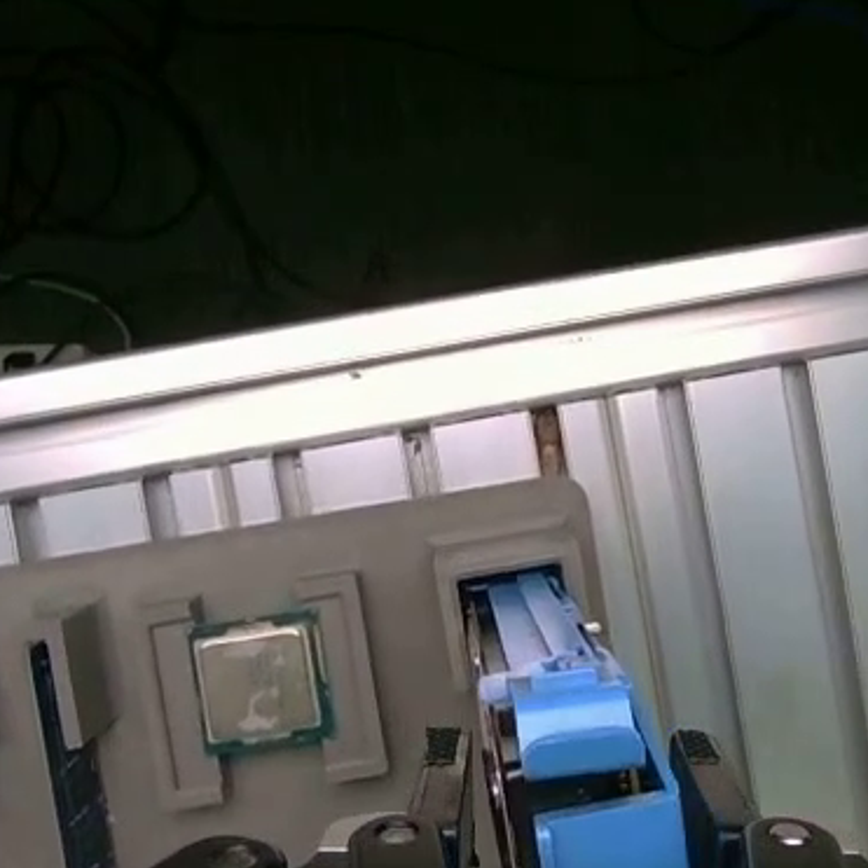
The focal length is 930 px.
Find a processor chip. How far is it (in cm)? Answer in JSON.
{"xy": [260, 674], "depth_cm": 26.1}
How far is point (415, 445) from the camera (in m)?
0.284
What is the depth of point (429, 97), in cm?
111.2
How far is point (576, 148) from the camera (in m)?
1.124
